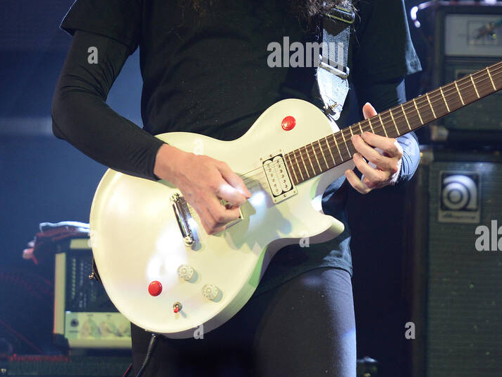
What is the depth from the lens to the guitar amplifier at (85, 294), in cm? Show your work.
Edges: (87, 238), (87, 350)
Real size across the line of sight: about 30.6 cm
Size in the image = 350 - 238 = 112 px
Focal length: about 920 px
Distance from the camera = focal length * real size / size in the image = 920 * 30.6 / 112 = 251.4 cm
